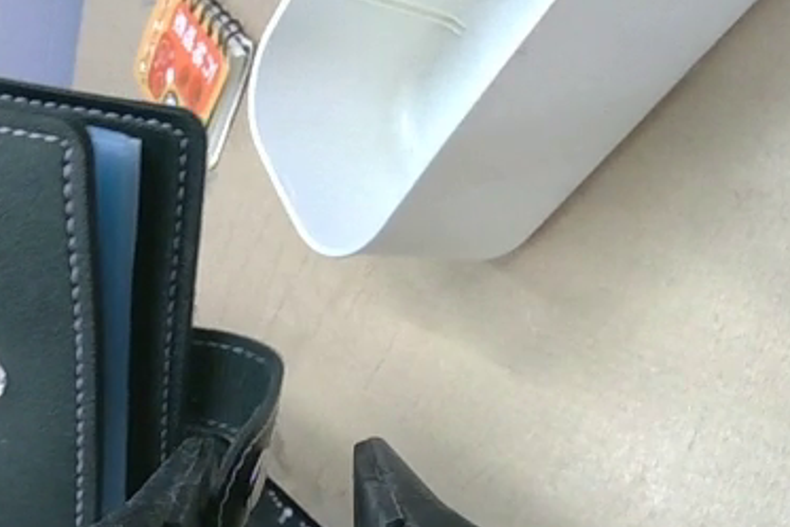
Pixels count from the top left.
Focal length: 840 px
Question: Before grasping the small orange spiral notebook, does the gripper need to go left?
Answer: yes

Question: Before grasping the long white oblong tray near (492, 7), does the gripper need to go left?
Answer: no

